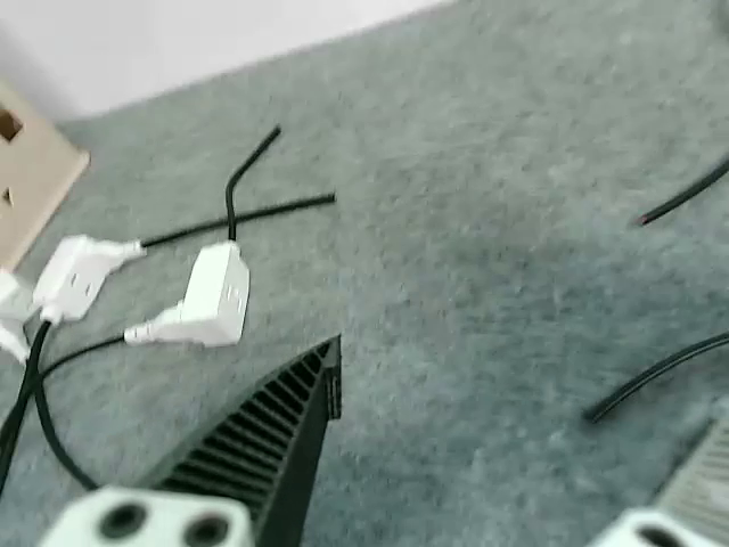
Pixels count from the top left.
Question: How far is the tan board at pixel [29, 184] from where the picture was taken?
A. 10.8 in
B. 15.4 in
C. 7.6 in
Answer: B

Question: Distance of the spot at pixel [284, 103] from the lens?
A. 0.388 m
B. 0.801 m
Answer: A

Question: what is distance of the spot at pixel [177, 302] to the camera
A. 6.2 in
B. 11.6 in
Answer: B

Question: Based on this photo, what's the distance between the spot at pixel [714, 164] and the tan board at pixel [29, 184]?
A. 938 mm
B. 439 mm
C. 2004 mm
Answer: B

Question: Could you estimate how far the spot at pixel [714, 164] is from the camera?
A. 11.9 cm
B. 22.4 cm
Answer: B

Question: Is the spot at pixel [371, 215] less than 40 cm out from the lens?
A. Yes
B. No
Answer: A

